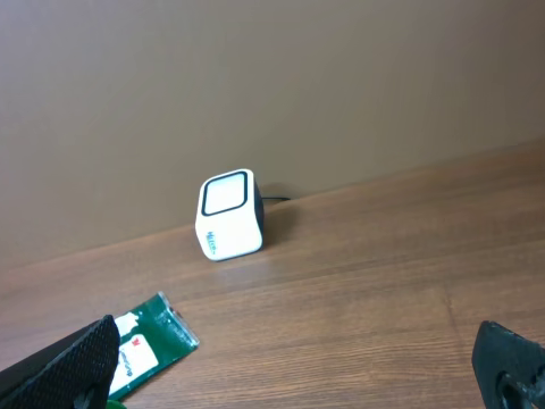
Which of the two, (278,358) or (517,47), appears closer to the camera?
(278,358)

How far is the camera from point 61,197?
2.319 feet

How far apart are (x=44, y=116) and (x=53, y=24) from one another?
0.495 ft

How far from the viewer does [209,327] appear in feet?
1.351

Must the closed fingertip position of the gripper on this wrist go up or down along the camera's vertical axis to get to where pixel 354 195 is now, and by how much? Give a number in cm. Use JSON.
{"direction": "up", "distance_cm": 4.8}

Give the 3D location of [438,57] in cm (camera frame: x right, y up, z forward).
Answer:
(23.7, 20.9, 50.6)

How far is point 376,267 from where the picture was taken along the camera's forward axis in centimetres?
40.4

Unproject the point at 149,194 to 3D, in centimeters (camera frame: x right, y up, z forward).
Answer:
(-22.0, 1.7, 67.8)

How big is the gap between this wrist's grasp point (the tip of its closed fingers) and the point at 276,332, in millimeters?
291

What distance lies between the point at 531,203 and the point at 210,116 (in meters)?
0.463

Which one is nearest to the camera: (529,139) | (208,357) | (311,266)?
(208,357)

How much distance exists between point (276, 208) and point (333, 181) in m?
0.107

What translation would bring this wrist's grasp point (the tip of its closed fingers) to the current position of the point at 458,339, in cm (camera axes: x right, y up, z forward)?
(14.5, -7.5, 19.4)

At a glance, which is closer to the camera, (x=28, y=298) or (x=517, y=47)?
(x=517, y=47)

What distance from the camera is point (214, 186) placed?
0.576 meters

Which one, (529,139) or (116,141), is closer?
(529,139)

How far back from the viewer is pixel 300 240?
1.682 ft

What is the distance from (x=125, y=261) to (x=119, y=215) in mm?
106

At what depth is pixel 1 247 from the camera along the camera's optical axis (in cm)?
78.3

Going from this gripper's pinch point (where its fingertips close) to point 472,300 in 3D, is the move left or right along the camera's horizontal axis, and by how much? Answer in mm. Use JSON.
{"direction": "right", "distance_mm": 173}

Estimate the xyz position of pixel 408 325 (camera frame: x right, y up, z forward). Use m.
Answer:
(0.120, -0.107, 0.318)

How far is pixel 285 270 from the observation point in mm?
458

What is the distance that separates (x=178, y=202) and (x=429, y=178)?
42.9 centimetres

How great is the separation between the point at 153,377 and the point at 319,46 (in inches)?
18.29

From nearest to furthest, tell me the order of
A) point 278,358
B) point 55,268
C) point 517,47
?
1. point 278,358
2. point 517,47
3. point 55,268

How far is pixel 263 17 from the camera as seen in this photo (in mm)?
516

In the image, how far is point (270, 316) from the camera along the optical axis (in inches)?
15.50
